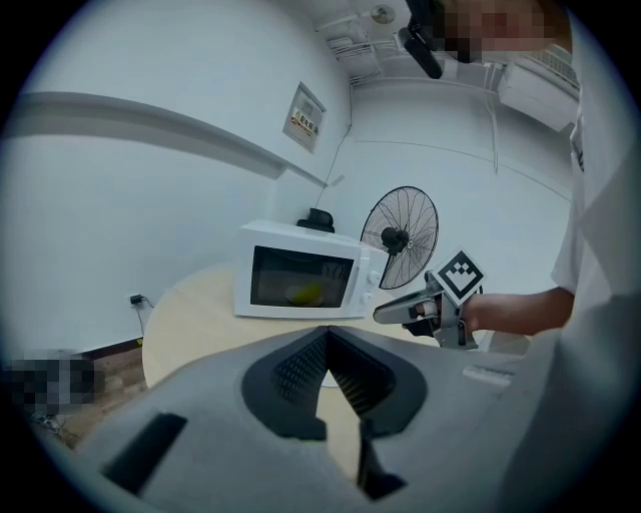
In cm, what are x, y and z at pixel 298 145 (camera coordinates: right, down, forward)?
(-22.3, -98.9, 119.9)

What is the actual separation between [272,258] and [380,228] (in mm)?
960

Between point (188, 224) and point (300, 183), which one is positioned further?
point (300, 183)

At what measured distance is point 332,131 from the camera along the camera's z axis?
1487 millimetres

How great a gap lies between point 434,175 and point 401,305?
170.3 cm

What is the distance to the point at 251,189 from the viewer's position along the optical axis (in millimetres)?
1140

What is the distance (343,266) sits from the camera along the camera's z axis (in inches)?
16.93

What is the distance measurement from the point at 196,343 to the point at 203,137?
3.818 ft

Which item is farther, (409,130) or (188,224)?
(409,130)

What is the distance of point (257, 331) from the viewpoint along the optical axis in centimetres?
36.0

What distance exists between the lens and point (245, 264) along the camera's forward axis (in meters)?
0.348

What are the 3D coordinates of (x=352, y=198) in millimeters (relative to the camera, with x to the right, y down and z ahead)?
(335, -649, 1700)

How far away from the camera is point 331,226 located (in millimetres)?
1783

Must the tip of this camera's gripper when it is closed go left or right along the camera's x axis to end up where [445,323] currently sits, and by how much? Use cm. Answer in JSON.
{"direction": "right", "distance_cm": 17.1}

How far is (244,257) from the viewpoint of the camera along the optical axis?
1.123ft

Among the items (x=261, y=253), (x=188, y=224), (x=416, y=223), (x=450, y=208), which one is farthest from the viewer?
(x=450, y=208)

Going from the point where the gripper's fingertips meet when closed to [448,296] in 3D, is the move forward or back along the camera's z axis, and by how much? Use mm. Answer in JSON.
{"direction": "forward", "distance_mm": 65}

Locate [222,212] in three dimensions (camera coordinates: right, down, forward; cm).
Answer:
(-76.0, -31.2, 100.0)

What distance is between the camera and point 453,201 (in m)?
1.198

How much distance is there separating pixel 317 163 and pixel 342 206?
56.6cm

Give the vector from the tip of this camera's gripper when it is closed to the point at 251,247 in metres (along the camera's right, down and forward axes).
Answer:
(-0.179, -0.068, 0.232)

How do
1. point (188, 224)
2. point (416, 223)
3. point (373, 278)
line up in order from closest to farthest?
1. point (373, 278)
2. point (188, 224)
3. point (416, 223)

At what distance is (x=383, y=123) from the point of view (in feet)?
4.718

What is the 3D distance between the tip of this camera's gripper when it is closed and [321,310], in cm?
36.4

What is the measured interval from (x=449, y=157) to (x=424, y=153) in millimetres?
275

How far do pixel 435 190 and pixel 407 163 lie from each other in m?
0.420
